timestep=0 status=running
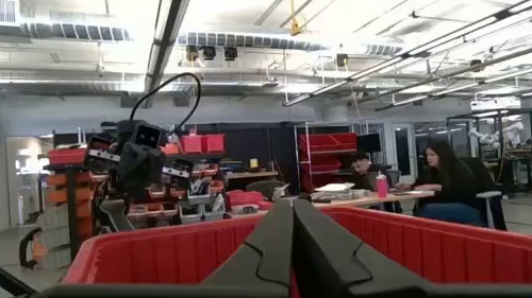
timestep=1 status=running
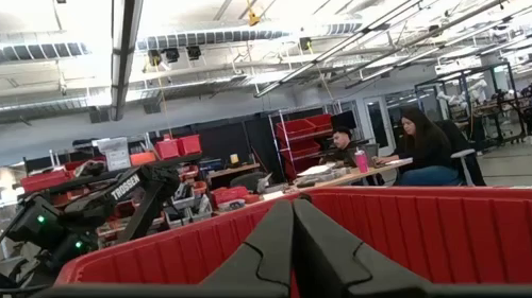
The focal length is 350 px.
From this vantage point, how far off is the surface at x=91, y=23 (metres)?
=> 3.48
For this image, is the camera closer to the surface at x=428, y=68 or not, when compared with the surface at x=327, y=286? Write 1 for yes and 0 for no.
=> 0
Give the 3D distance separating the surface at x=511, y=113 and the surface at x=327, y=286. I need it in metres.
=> 5.87
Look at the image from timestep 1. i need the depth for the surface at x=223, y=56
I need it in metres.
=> 4.69
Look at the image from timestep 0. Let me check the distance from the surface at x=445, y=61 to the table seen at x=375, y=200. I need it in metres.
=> 3.27
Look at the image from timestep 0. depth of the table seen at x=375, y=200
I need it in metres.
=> 2.61
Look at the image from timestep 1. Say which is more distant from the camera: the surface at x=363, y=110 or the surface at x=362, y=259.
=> surface at x=363, y=110
